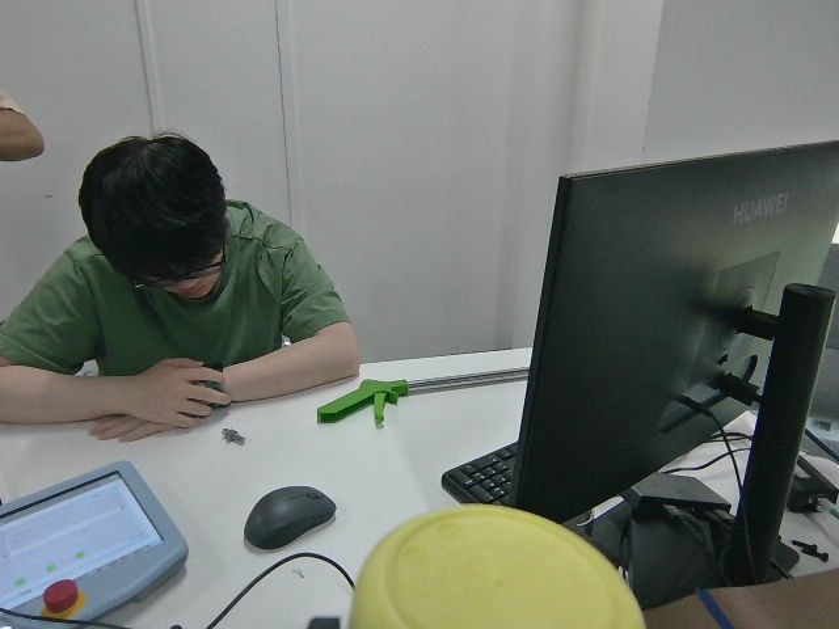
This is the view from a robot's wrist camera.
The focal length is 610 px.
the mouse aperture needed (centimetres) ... 6.1
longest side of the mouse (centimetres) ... 9.9
